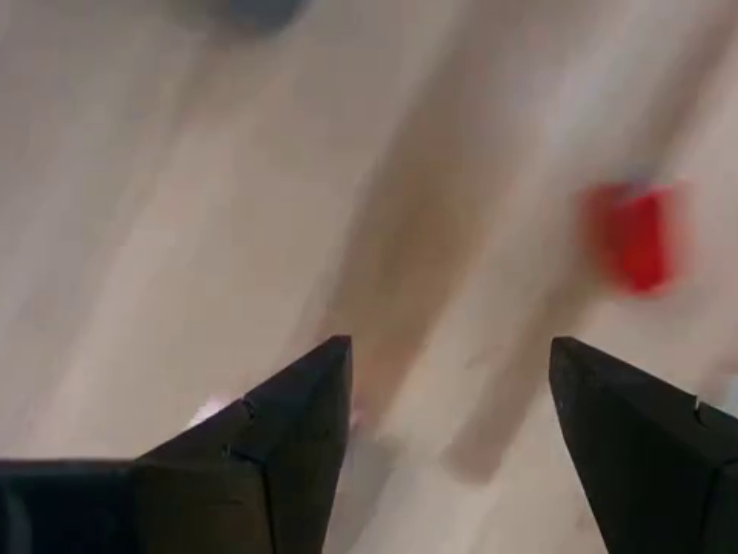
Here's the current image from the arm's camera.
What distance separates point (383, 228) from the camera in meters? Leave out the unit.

0.170

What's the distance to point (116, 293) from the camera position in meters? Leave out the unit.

0.180

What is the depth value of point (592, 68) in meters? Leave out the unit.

0.159

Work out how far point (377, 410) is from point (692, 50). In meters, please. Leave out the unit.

0.161

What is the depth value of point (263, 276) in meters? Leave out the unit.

0.175

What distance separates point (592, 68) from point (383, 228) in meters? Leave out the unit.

0.087

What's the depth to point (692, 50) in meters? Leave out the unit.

0.155

